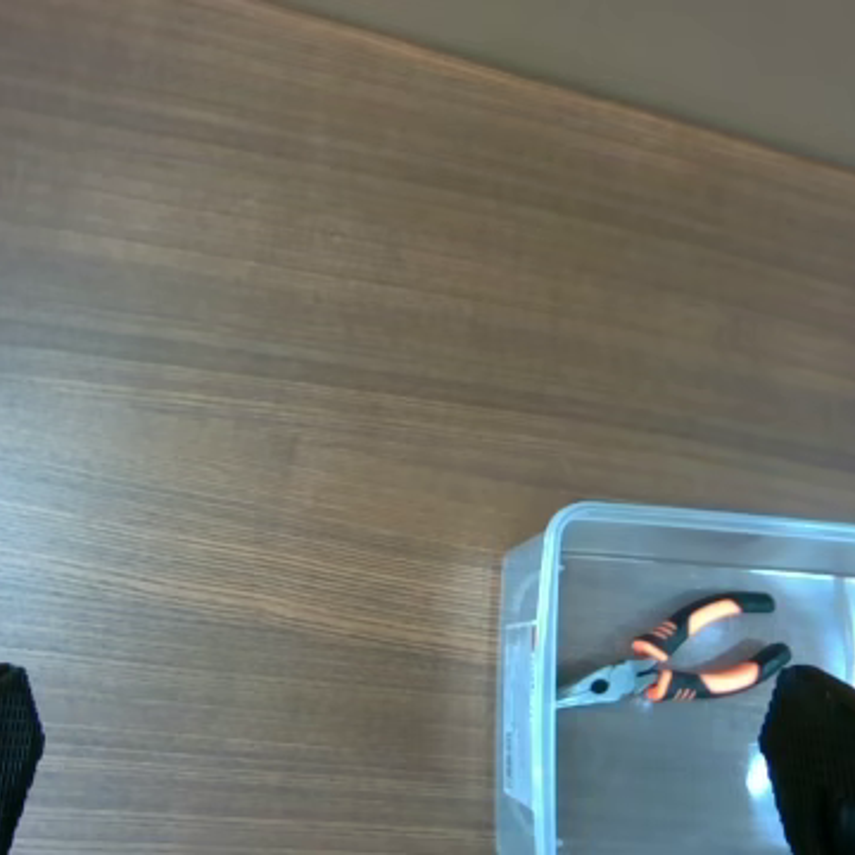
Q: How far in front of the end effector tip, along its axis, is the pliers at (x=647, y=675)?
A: 24.8 centimeters more.
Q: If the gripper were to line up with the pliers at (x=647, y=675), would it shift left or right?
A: I'd say right.
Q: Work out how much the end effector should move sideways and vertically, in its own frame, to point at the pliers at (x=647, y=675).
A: The gripper should go 12.9 centimeters right and 23.3 centimeters down.
